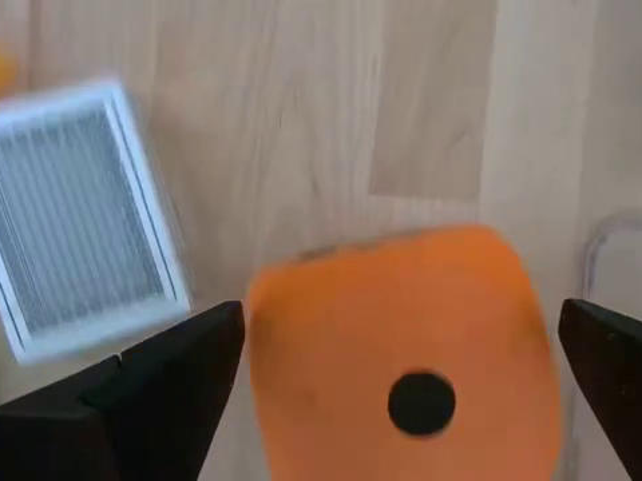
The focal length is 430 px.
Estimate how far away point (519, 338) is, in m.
0.112
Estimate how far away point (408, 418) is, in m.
0.111
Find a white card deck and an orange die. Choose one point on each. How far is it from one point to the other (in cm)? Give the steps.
White card deck: at (63, 234), depth ~ 15.5 cm
Orange die: at (407, 361), depth ~ 11.1 cm
Gap in the image plane ~ 12.4 cm
Depth gap = 15.5 - 11.1 = 4.4 cm
Total distance = sqrt(gap in the image plane**2 + depth gap**2) = sqrt(12.4**2 + 4.4**2) = 13.2 cm
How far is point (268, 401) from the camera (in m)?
0.111
